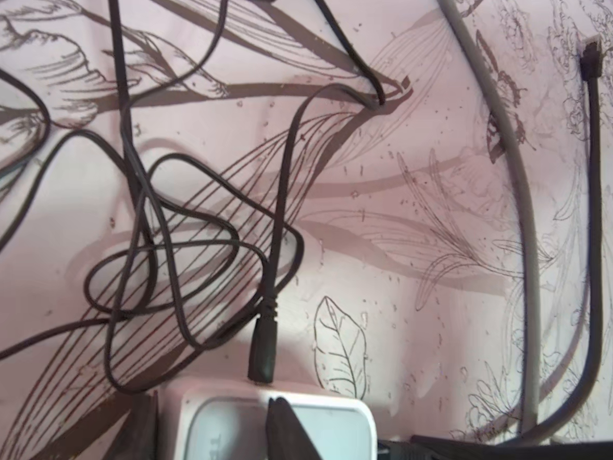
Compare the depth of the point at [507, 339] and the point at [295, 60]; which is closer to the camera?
the point at [295, 60]
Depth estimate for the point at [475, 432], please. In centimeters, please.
19.9 centimeters
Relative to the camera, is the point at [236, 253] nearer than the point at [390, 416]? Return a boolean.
true
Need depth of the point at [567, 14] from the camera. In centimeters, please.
40.7 centimeters
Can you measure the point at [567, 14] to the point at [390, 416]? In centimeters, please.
41.4 centimeters
